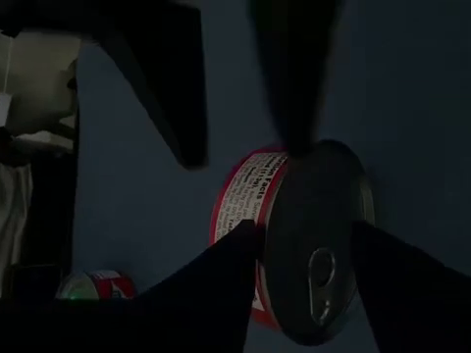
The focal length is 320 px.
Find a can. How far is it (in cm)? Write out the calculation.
Pixel: (303, 196)
Opposite edges: (266, 324), (308, 155)
Span in the image = sqrt((308 - 266)^2 + (324 - 155)^2) = 174 px
Physical span: about 6.3 cm
Depth = focal length * physical span / span in the image = 320 * 6.3 / 174 = 11.6 cm
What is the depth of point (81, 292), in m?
0.260
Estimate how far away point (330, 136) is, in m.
0.191
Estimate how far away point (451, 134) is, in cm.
15.5
